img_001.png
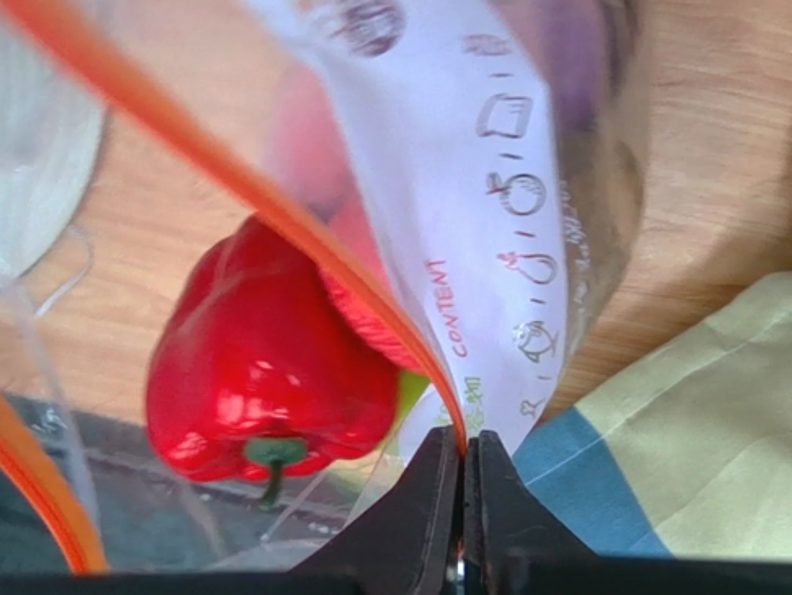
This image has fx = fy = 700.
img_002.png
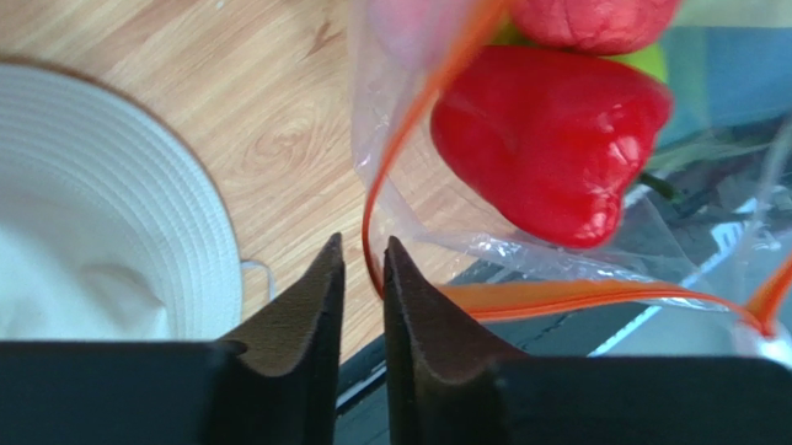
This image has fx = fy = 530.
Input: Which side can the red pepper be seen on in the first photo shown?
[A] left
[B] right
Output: [A]
